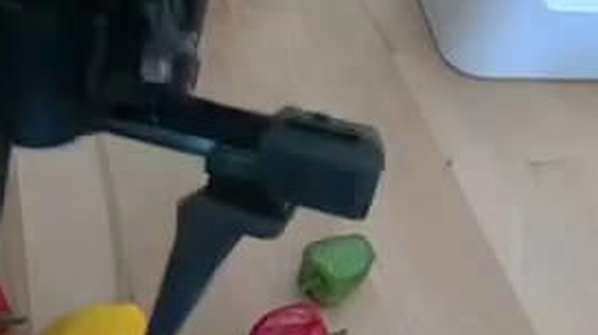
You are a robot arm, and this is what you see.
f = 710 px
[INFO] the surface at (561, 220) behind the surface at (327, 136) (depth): 20.5 centimetres
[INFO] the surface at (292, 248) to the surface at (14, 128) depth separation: 20.3 centimetres
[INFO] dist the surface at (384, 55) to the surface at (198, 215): 29.0 centimetres
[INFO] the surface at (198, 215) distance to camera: 20.2 centimetres
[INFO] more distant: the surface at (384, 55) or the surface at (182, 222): the surface at (384, 55)
